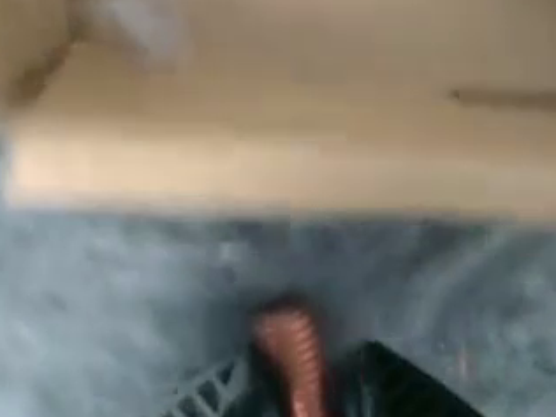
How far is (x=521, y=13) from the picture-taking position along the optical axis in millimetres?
107

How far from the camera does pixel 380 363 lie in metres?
0.112

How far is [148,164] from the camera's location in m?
0.071

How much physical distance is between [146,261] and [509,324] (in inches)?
2.16

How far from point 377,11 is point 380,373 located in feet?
0.162

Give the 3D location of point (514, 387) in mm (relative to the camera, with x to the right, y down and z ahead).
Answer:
(37, 28, 120)

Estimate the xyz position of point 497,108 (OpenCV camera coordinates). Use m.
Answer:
(0.028, -0.013, 0.100)

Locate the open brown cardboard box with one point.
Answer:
(400, 159)

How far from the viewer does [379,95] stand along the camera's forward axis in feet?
0.333

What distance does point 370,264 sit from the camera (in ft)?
0.378

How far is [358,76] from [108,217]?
0.039 meters

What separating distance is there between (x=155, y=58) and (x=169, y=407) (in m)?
0.046

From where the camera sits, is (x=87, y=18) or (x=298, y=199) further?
(x=87, y=18)

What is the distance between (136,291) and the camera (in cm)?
11.4

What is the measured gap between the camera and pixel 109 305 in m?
0.114

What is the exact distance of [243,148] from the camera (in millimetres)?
72

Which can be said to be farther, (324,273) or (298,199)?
(324,273)
